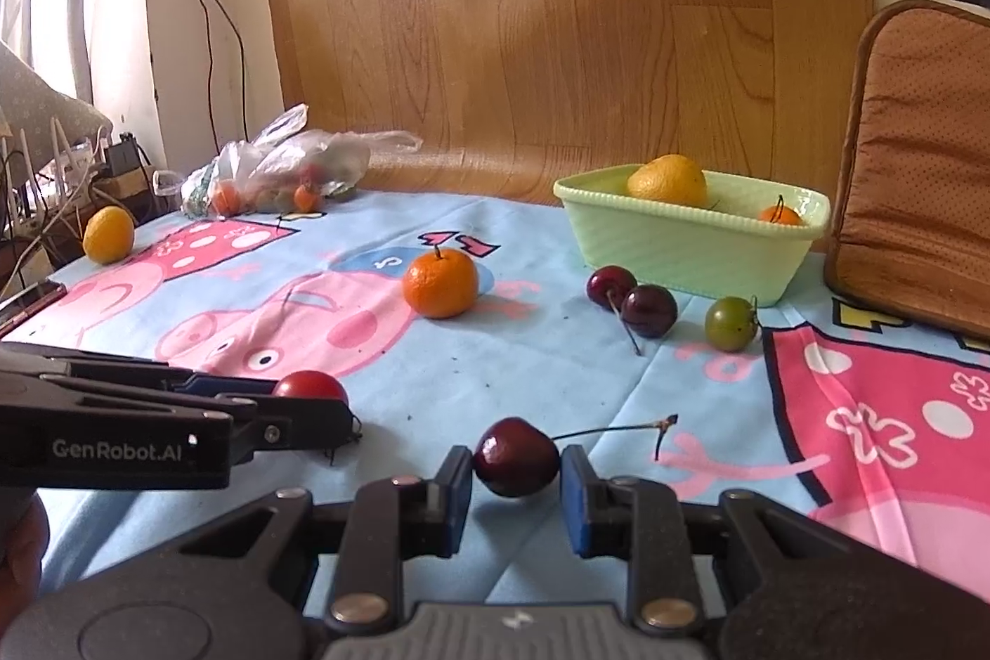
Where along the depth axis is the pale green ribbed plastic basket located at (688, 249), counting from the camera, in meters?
Close to 0.282 meters.
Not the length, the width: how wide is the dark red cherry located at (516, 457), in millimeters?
I'd put it at 24 millimeters.
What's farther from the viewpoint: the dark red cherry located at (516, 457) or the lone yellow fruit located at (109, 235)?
It would be the lone yellow fruit.
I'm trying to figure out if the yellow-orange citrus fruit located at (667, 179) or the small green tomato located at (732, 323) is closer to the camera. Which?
That's the small green tomato.
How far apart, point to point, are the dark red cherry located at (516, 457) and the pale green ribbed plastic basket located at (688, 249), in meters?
Roughly 0.189 meters in a straight line.
